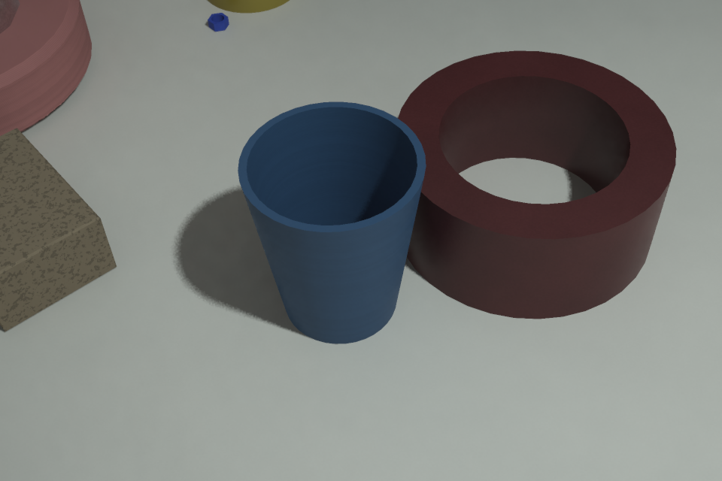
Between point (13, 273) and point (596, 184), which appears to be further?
point (596, 184)

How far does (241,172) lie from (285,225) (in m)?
0.030

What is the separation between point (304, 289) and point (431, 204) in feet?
0.192

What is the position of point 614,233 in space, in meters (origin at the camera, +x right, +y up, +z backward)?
(0.094, 0.003, -0.349)

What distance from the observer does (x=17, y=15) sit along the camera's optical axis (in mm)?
466

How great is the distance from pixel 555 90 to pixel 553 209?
0.253 feet

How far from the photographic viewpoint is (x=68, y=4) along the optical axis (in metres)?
0.471

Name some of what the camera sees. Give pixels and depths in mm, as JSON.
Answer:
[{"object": "cup", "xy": [335, 188], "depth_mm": 375}]

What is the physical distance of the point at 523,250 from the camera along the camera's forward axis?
34.9cm

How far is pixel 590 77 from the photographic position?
0.403 m

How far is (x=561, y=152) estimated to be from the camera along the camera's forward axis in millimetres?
430

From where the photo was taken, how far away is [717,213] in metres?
0.414

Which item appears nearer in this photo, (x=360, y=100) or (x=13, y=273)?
(x=13, y=273)

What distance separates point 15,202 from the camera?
385 mm

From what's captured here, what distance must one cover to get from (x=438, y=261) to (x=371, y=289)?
43mm

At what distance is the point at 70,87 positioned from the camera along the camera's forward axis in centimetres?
47.2

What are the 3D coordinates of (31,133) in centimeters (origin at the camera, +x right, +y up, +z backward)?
(-16.0, 5.2, -46.1)

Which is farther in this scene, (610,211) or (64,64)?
(64,64)
